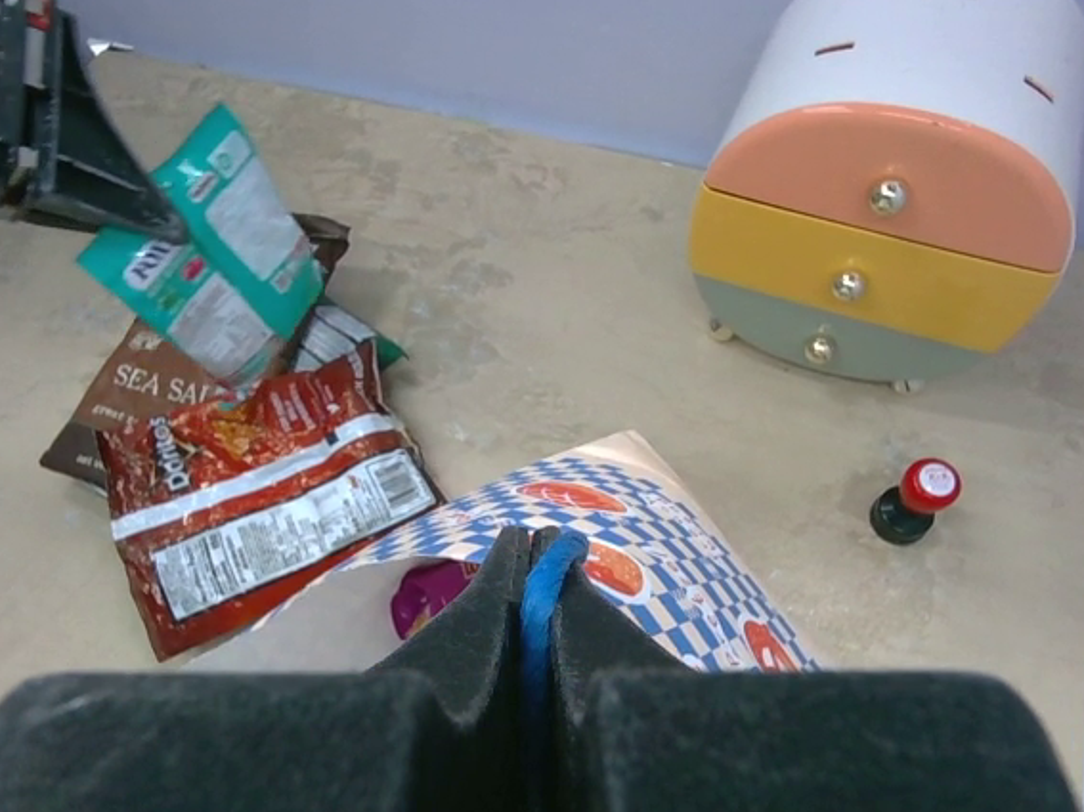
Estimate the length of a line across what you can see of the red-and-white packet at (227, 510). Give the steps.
Actual size ≈ 22.3 cm
Edges: (119, 551), (410, 442)
Size in the image = √((410 − 119)² + (551 − 442)²) = 311 px
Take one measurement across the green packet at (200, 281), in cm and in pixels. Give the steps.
Actual size ≈ 11.4 cm
Edges: (157, 329), (278, 196)
Size in the image = √((278 − 157)² + (329 − 196)²) = 180 px
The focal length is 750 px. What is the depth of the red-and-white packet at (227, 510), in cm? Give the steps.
Distance = focal length × actual size ÷ size in the image = 750 × 22.3 ÷ 311 = 53.8 cm
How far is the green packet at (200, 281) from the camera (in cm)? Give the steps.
Distance = focal length × actual size ÷ size in the image = 750 × 11.4 ÷ 180 = 47.5 cm
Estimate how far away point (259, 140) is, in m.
0.795
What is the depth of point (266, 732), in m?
0.032
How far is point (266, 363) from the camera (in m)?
0.535
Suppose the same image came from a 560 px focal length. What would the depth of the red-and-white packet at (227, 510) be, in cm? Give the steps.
Distance = focal length × actual size ÷ size in the image = 560 × 22.3 ÷ 311 = 40.2 cm
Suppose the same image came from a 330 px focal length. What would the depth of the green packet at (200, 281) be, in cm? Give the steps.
Distance = focal length × actual size ÷ size in the image = 330 × 11.4 ÷ 180 = 20.9 cm
